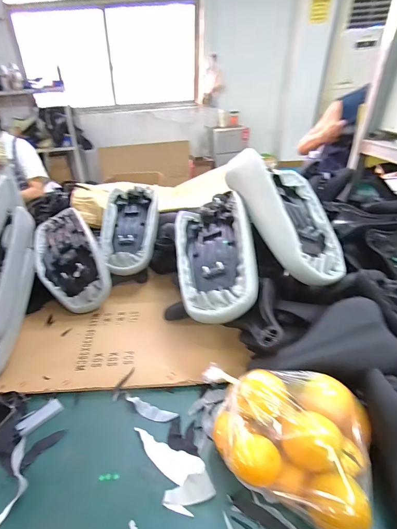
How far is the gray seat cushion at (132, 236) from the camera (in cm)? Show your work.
Edges: (136, 185), (121, 276)
True size ≈ 28.8 cm
Apparent size = √((136 - 121)² + (276 - 185)²) = 92 px
Focal length ≈ 290 px
Depth = focal length · true size / apparent size = 290 · 28.8 / 92 = 90.8 cm
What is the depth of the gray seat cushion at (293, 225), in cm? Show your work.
Edges: (245, 149), (332, 284)
True size ≈ 36.0 cm
Apparent size = √((332 - 245)² + (284 - 149)²) = 161 px
Depth = focal length · true size / apparent size = 290 · 36.0 / 161 = 64.8 cm
